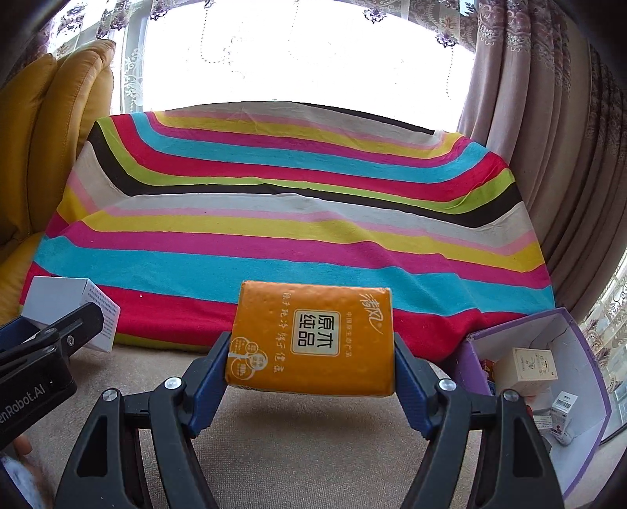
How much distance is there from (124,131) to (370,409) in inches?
23.76

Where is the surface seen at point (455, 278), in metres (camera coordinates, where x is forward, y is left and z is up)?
(0.254, -0.177, -0.010)

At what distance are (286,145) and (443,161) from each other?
405mm

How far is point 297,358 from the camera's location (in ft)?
0.314

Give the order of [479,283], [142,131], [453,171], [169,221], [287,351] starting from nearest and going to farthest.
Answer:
1. [287,351]
2. [479,283]
3. [169,221]
4. [142,131]
5. [453,171]

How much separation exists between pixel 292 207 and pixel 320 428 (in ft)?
0.968

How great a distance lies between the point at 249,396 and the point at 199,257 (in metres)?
0.165

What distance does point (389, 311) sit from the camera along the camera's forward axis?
10.6 centimetres

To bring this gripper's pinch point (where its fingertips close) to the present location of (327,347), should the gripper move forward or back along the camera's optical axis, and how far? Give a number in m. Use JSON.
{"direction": "back", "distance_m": 0.031}

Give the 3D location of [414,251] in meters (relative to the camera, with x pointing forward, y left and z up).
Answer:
(0.297, -0.139, 0.025)

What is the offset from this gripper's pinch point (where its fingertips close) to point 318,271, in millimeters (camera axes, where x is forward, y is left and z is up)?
(117, -8, 36)

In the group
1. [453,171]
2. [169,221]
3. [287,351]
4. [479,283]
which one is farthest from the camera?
[453,171]

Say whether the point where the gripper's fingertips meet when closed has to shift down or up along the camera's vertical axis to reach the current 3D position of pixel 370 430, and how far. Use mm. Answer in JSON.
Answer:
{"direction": "down", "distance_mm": 61}

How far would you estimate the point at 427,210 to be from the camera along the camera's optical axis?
1.407 feet

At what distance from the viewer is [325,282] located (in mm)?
235

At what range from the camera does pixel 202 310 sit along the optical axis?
0.191m

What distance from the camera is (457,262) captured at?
0.295m

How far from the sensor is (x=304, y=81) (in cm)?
50.9

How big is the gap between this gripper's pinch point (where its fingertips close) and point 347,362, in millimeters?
38

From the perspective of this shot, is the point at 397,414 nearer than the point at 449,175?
Yes

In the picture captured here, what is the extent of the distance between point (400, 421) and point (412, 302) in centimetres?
12.7

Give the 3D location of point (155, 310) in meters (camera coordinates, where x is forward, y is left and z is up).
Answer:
(0.181, 0.136, -0.035)

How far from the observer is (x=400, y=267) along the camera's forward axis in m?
0.260

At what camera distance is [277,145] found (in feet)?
1.691

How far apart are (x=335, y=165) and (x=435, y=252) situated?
32.0cm

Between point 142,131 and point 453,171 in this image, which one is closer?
point 142,131
